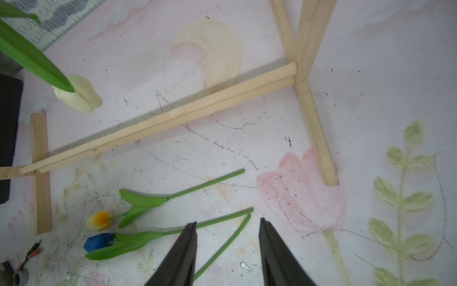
Should an alarm that triggers when the blue tulip at (99, 241) is right of the gripper in the camera view stay silent?
Answer:
Yes
Would turning the camera left swing it away from or toward the blue tulip at (99, 241)?
Answer:
Toward
